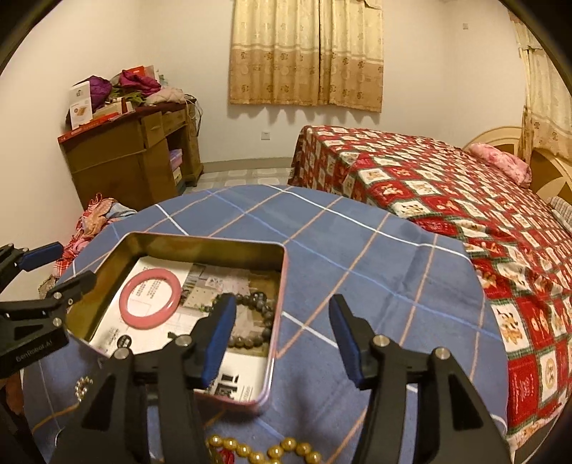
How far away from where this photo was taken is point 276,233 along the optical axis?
29.9 cm

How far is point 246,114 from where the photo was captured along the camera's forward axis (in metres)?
1.812

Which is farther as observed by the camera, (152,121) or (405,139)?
(405,139)

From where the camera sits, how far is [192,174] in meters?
1.789

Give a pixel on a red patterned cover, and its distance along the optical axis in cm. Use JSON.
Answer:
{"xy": [447, 200], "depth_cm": 38.6}

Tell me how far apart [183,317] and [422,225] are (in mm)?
392

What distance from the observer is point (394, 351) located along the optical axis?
0.217 ft

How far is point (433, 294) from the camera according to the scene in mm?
199

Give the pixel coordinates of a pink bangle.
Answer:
(143, 316)

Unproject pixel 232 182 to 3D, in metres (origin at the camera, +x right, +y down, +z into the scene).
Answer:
(-0.428, -0.555, 1.910)

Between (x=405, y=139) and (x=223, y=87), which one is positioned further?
(x=223, y=87)

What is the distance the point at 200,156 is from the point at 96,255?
2072 millimetres

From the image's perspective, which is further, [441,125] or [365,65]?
[441,125]

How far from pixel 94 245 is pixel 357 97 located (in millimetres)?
2288

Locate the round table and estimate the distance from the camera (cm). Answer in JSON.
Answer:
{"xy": [358, 250], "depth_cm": 27.1}

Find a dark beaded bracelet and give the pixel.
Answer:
(257, 298)

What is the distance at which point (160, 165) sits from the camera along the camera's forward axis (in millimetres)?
1070

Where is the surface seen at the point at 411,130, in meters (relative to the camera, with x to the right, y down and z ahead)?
(1.537, -1.320, 1.953)

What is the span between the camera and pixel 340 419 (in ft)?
0.396

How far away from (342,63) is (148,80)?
64.76 inches

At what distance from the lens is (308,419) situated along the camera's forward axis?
12.3 cm

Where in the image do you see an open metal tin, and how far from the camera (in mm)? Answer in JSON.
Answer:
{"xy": [200, 242], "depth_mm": 224}
